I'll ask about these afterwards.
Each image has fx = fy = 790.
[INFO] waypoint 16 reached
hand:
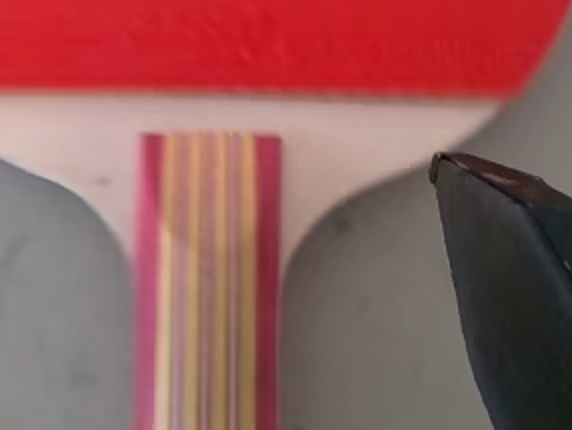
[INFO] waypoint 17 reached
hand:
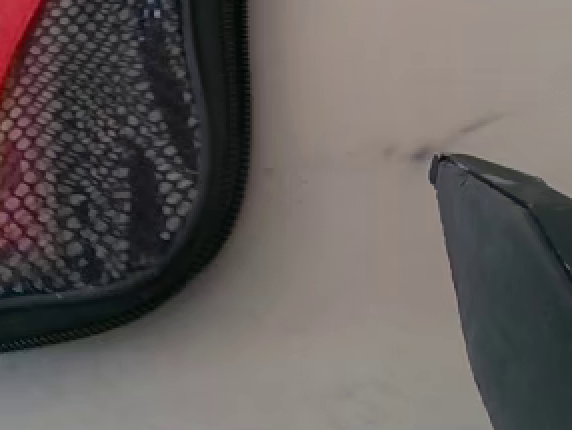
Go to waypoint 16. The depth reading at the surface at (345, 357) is 5.9 inches.
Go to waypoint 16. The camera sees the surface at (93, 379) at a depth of 5.7 inches.
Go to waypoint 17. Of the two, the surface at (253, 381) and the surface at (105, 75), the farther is the surface at (105, 75).
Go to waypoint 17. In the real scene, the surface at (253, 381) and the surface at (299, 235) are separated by 1.3 inches, point to point.
